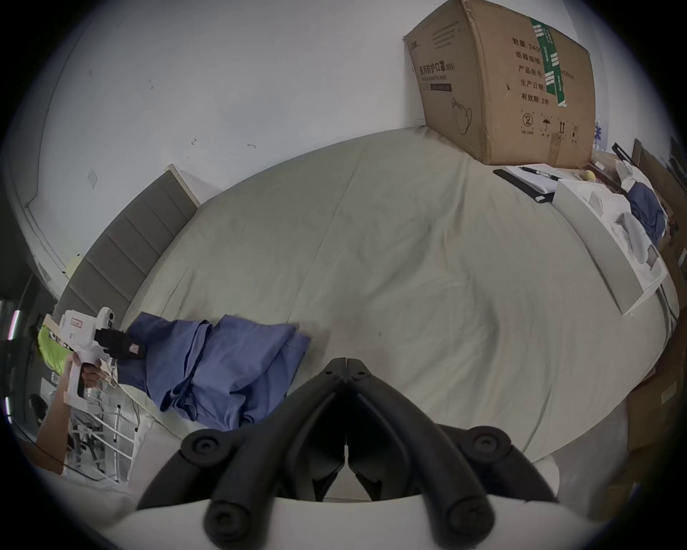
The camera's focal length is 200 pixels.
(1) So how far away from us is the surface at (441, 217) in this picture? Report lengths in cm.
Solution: That's 32 centimetres.
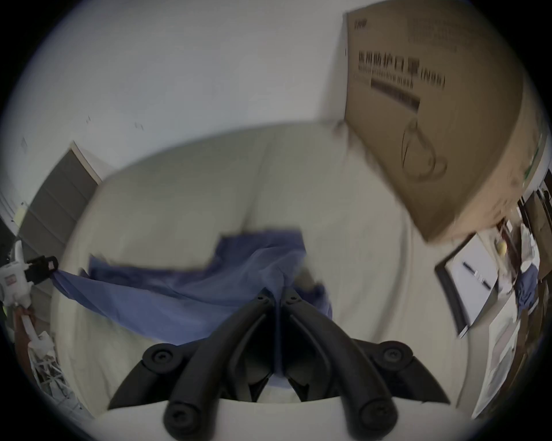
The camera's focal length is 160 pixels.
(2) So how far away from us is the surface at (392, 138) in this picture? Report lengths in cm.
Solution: That's 31 centimetres.
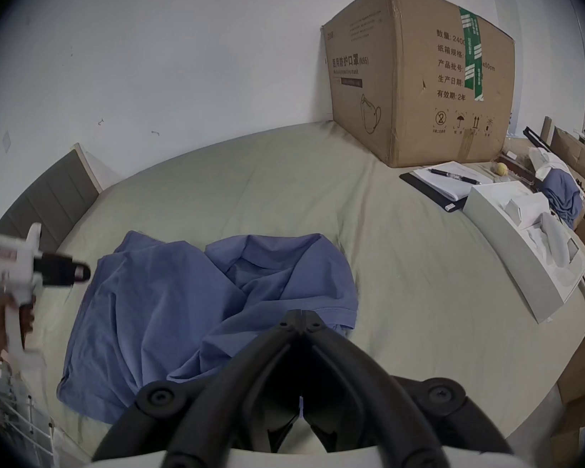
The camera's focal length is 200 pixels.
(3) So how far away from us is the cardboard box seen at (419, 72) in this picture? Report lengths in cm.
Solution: That's 31 centimetres.
